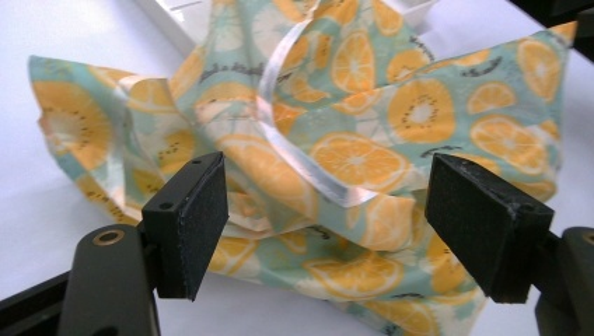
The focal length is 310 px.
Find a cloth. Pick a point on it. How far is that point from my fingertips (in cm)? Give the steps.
Where the fingertips would meet: at (324, 173), depth ≈ 11.2 cm
Cloth: at (336, 140), depth ≈ 17.6 cm
Ahead = object depth − fingertip depth = 17.6 − 11.2 = 6.4 cm
Right of the fingertips ≈ 1.3 cm
Down from the fingertips ≈ -1.8 cm
Total distance = √(ahead² + right² + down²) = √(6.4² + 1.3² + (-1.8)²) = 6.8 cm
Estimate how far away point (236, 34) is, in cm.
14.8
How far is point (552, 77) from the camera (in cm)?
22.4
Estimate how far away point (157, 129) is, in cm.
14.3
